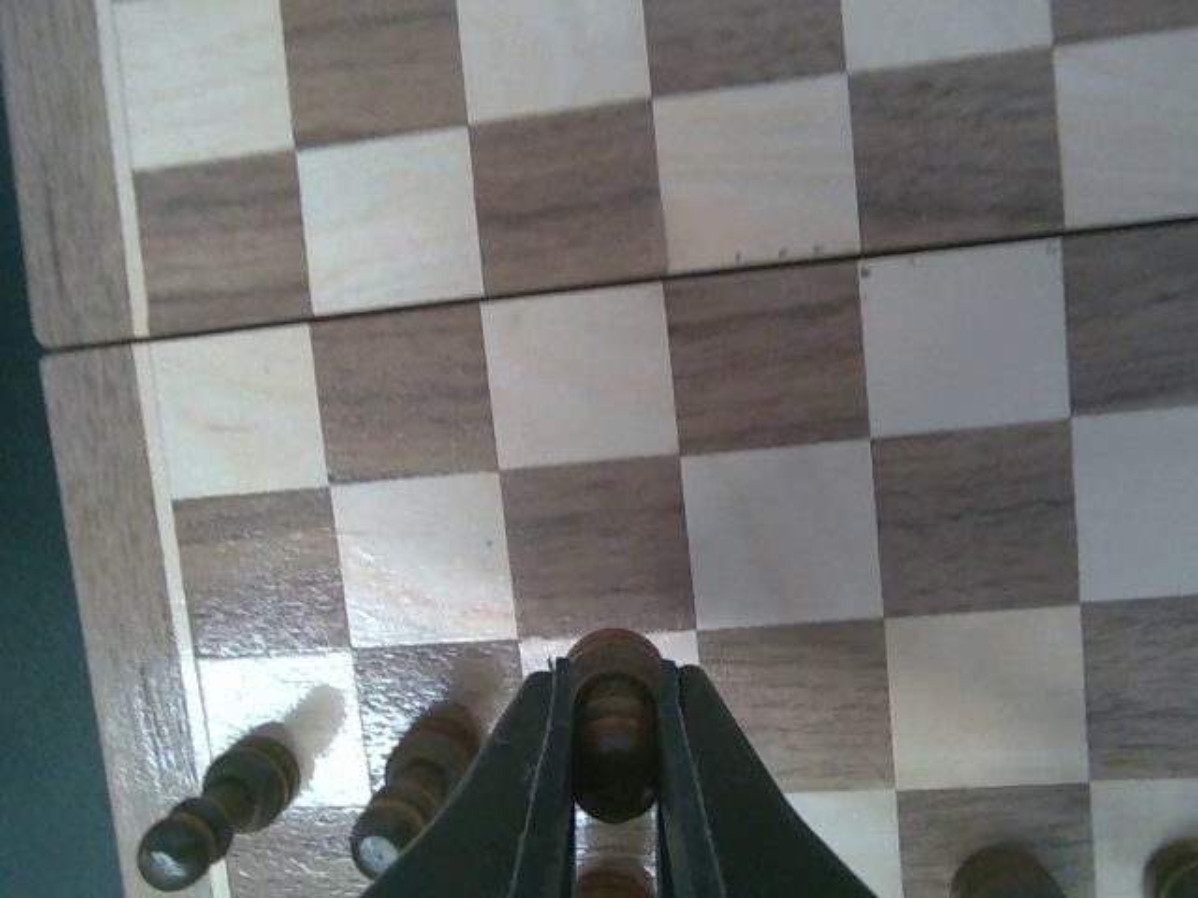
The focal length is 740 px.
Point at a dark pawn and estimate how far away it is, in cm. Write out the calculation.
Pixel: (435, 753)
Edges: (357, 865), (465, 710)
Size in pixels = √((465 - 357)² + (865 - 710)²) = 189 px
Actual size ≈ 3.1 cm
Distance = focal length · actual size / size in pixels = 740 · 3.1 / 189 = 12.1 cm
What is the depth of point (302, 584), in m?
0.13
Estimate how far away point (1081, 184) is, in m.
0.11
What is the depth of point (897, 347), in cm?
11.6
